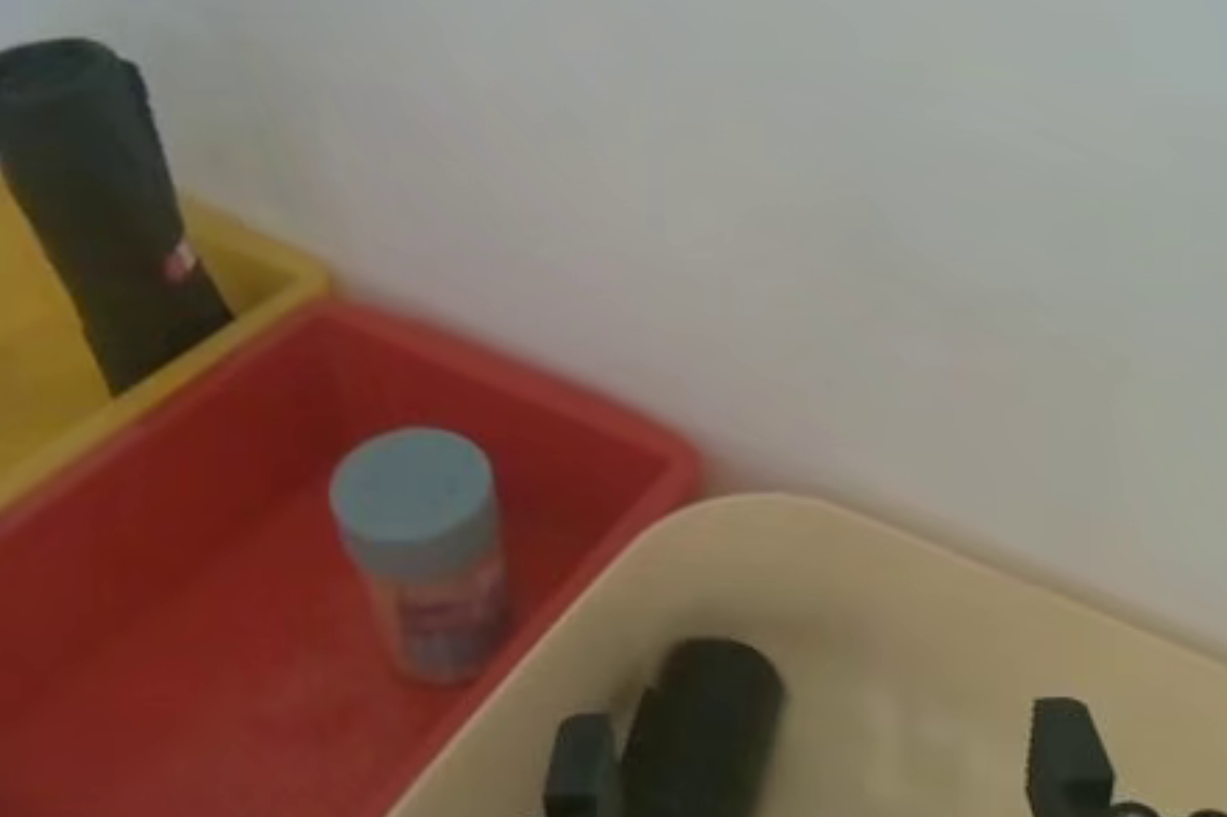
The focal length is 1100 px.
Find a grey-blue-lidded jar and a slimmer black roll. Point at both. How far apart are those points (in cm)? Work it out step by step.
Grey-blue-lidded jar: at (414, 497), depth ≈ 33.5 cm
Slimmer black roll: at (59, 107), depth ≈ 33.2 cm
Gap across the image ≈ 16.2 cm
Depth gap = 33.5 − 33.2 = 0.3 cm
Distance = √(gap across the image² + depth gap²) = √(16.2² + 0.3²) = 16.2 cm
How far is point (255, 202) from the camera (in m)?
0.439
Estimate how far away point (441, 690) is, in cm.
38.2
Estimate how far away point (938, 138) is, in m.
0.283
